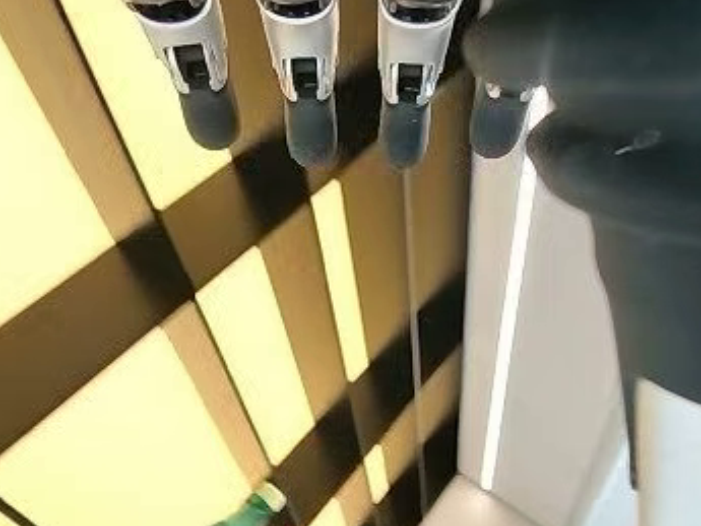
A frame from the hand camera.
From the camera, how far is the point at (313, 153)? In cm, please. Looks like 19.6cm.
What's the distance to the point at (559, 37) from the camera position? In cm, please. The camera is 6.2cm from the point at (559, 37).
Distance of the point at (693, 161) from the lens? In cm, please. About 6.2cm from the camera.
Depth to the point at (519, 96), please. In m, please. 0.154m or so.
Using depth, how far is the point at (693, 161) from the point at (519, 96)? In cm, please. roughly 9.7cm
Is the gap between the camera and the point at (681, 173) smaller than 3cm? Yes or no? no
